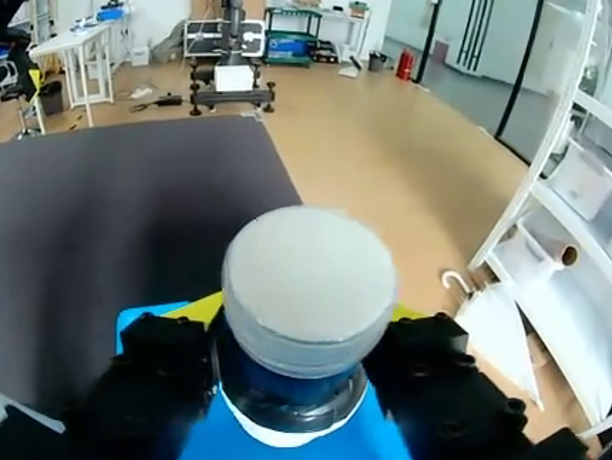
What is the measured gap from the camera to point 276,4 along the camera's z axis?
9.866 feet

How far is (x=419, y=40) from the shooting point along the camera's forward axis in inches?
130.19

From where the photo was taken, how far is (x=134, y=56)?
274.1 cm

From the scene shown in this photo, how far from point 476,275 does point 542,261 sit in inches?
15.61

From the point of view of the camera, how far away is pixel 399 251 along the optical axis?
1.442 meters

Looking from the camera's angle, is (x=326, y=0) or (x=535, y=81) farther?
(x=326, y=0)

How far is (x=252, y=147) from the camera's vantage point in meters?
0.474

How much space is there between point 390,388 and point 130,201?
377mm

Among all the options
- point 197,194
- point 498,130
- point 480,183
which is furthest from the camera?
point 498,130

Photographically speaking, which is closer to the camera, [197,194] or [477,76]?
[197,194]

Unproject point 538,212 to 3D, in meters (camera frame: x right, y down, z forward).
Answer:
(1.084, -0.037, 1.100)

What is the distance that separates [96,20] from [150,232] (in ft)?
8.573

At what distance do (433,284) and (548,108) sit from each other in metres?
2.325

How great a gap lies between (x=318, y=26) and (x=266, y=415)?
4.171 m

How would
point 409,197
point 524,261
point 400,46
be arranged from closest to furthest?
point 524,261, point 409,197, point 400,46

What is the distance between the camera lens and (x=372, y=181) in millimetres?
1818

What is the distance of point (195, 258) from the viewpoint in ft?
0.999

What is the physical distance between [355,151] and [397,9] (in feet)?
10.533

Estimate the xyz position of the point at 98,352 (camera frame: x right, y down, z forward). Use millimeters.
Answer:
(-183, 118, 208)

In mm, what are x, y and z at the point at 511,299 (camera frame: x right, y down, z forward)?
(878, 335, 1060)

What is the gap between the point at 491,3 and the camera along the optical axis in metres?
2.119

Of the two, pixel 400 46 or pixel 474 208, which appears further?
pixel 400 46

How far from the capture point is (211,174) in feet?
1.342
